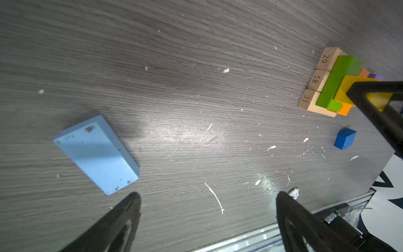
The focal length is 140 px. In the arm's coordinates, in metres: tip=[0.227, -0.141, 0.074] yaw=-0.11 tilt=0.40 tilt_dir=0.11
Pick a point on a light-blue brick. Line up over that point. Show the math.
Light-blue brick: pixel (96, 152)
Where the gripper would land: (180, 148)
Gap right in the image: about -0.068 m
Gap up in the image: about 0.021 m (measured in the arm's xy plane; from this camera angle, the point appears below the landing spot)
Image right, in the arm's axes = (cos(yaw), sin(yaw)) = (cos(-0.11), sin(-0.11)) = (0.994, -0.110)
Image up, in the arm's axes = (-sin(yaw), cos(yaw)) = (0.110, 0.994)
Move = gap right * image right + gap up * image up = -0.068 * (0.994, -0.110) + 0.021 * (0.110, 0.994) = (-0.065, 0.028) m
Goal = tip + move = (0.227, -0.141) + (-0.065, 0.028) = (0.162, -0.113) m
Distance to move = sqrt((-0.065)^2 + 0.028^2) = 0.071 m
Lined up before the move (within 0.02 m)? 0.071 >= 0.02, so no
